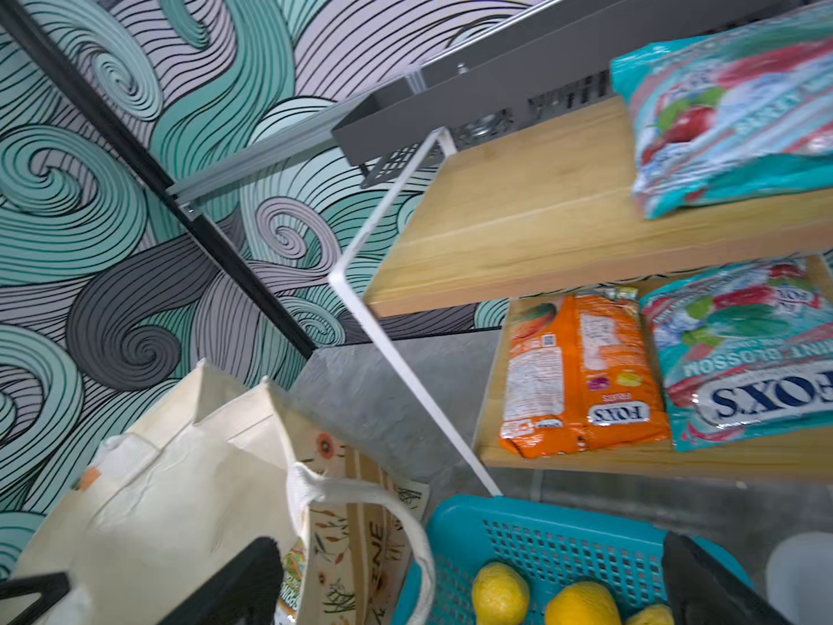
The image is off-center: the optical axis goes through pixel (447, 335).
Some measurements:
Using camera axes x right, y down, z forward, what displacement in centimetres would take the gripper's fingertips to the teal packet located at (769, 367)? (20.4, -3.1, 16.4)
